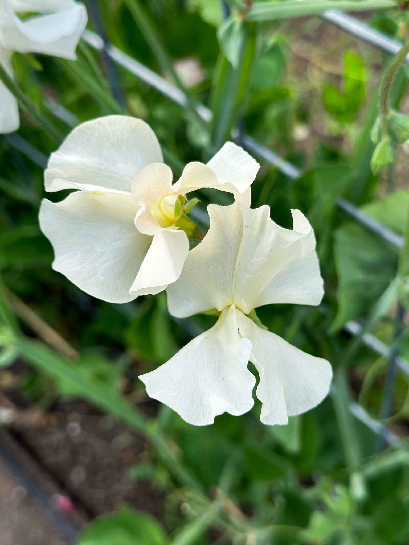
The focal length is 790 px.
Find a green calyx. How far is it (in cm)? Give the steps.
Pixel: (186, 221)
Edges: (179, 195), (195, 241)
Span in the image = √((195 - 179)² + (241 - 195)²) = 49 px
Real span ≈ 1.1 cm
Depth = focal length · real span / span in the image = 790 · 1.1 / 49 = 17.7 cm
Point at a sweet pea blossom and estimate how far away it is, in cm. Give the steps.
Pixel: (236, 336)
Edges: (211, 423), (265, 205)
Span in the image = √((265 - 211)² + (423 - 205)²) = 225 px
Real span ≈ 4.9 cm
Depth = focal length · real span / span in the image = 790 · 4.9 / 225 = 17.2 cm
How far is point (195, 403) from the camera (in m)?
0.170
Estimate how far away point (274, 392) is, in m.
0.168
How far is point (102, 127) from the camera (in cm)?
17.9
